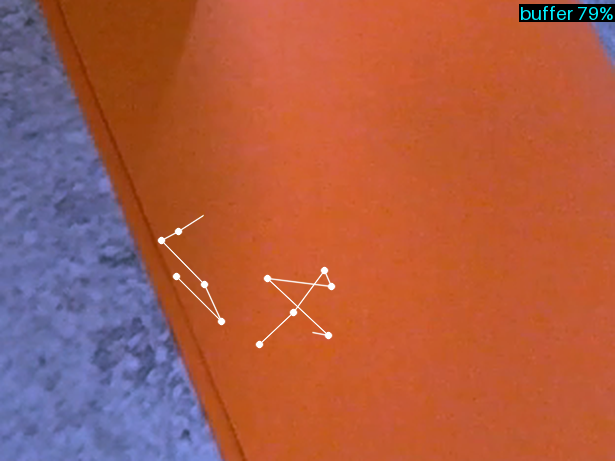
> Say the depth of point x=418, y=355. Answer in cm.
8.7cm
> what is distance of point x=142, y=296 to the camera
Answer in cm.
6.6cm
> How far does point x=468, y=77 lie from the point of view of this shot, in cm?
11.0cm
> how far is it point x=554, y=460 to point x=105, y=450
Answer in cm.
5.9cm
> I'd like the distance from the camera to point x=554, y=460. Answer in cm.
9.8cm
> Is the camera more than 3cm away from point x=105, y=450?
yes
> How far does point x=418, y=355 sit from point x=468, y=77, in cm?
4.3cm
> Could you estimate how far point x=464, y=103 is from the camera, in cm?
10.7cm
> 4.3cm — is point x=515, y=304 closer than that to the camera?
no
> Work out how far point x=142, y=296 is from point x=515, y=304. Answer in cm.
5.3cm
